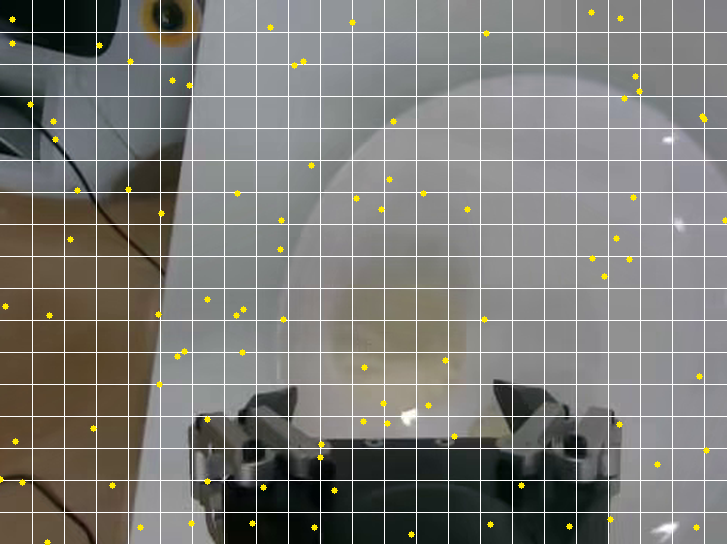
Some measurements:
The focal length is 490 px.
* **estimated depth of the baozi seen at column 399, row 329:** 301 mm
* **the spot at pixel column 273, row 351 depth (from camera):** 298 mm
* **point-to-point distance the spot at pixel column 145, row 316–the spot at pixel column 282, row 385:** 801 mm
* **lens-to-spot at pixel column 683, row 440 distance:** 325 mm
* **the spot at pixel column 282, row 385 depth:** 276 mm
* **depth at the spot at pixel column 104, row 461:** 982 mm
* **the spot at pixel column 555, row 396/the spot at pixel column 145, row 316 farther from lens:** The spot at pixel column 145, row 316
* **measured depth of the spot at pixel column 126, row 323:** 975 mm
